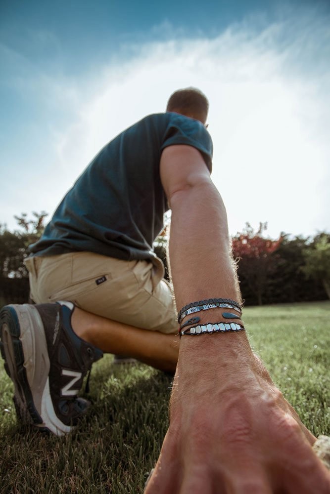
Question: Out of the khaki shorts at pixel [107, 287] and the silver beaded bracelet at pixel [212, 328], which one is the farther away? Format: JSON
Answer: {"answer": "khaki shorts"}

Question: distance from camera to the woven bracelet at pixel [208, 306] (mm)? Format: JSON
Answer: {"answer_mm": 392}

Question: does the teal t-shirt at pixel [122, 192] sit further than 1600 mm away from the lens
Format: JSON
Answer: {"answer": false}

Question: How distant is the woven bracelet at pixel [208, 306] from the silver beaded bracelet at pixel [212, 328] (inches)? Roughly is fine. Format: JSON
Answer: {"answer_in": 1}

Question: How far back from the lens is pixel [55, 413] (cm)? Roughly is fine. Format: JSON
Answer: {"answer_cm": 64}

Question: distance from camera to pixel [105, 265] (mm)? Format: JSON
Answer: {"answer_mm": 826}

